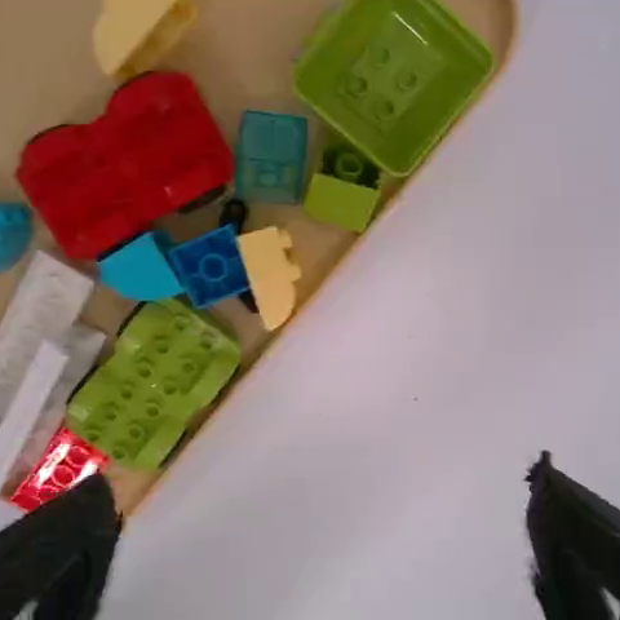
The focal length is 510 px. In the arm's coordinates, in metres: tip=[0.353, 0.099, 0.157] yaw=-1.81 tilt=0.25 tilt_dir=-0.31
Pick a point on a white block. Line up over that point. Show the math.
White block: at (32, 330)
Where the gripper would land: (315, 308)
Error right in the image ≈ -0.148 m
Error up in the image ≈ -0.006 m
Image right, in the arm's axes = (cos(yaw), sin(yaw)) = (cos(-1.81), sin(-1.81)) = (-0.237, -0.972)
Image up, in the arm's axes = (-sin(yaw), cos(yaw)) = (0.972, -0.237)
Move = error right × image right + error up × image up = -0.148 × (-0.237, -0.972) + (-0.006) × (0.972, -0.237) = (0.029, 0.145) m
Goal = tip + move = (0.353, 0.099) + (0.029, 0.145) = (0.382, 0.244) m
Length of the move = √(0.029² + 0.145²) = 0.148 m
Lined up before the move (within 0.02 m)? 0.148 ≥ 0.02, so no
